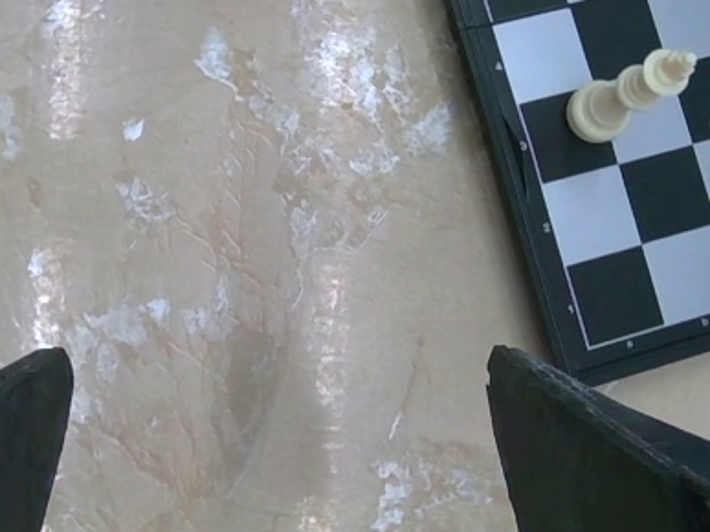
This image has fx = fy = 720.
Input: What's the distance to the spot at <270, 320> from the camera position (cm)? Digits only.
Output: 30.5
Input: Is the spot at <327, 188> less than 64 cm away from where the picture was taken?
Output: Yep.
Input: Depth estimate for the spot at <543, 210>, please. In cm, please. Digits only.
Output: 31.0
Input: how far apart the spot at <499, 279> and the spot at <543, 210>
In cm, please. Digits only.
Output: 3.6
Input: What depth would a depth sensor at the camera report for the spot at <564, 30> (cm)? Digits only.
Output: 31.9
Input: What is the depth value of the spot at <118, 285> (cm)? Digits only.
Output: 29.5
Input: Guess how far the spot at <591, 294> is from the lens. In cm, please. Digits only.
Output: 31.0
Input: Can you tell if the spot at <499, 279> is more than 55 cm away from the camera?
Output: Nope.
